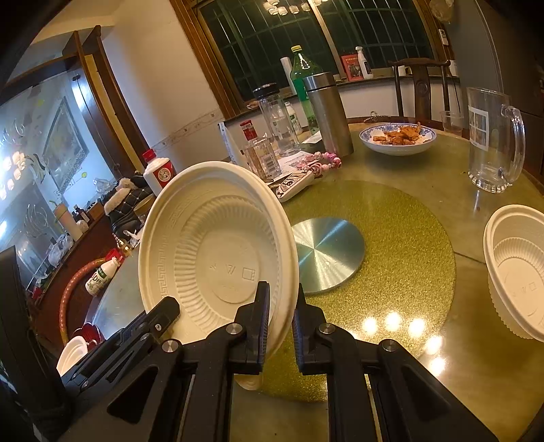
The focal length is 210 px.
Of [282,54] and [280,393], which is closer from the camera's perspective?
[280,393]

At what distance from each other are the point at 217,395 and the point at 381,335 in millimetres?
153

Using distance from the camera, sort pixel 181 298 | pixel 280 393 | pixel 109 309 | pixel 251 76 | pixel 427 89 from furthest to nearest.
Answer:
pixel 251 76 → pixel 427 89 → pixel 109 309 → pixel 181 298 → pixel 280 393

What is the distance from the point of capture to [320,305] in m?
0.193

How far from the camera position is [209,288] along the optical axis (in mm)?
175

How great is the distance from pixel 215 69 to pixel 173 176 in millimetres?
1367

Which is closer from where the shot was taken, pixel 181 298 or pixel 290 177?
pixel 181 298

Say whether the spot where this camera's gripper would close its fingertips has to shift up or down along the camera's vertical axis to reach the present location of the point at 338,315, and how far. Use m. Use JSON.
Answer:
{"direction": "down", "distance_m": 0.039}

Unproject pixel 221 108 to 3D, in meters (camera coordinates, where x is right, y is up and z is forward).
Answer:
(-0.430, 0.967, 1.361)

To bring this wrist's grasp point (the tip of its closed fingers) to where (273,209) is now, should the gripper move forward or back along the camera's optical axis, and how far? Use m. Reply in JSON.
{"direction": "back", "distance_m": 0.022}

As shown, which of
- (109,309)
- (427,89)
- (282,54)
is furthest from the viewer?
(282,54)

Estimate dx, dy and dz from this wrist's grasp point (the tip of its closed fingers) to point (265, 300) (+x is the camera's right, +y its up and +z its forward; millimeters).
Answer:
(-7, 3, -26)

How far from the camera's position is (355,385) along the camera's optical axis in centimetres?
4.9

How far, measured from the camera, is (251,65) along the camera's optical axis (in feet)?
4.074

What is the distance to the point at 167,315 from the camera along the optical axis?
0.458 ft

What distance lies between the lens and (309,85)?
1.119 feet

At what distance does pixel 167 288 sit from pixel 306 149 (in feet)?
1.590

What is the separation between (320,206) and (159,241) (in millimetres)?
231

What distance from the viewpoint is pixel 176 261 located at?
0.575 ft

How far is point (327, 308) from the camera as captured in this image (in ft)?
0.618

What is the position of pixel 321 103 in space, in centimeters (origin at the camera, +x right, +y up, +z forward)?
(8.8, 26.4, 35.8)

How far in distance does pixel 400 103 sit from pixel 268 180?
120.7 centimetres

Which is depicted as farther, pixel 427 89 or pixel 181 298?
pixel 427 89

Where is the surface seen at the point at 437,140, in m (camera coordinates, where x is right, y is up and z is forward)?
(0.412, 0.243, 0.382)

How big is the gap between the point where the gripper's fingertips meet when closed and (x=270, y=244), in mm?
36

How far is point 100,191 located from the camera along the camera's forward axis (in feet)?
3.357

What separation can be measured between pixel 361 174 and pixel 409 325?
0.284m
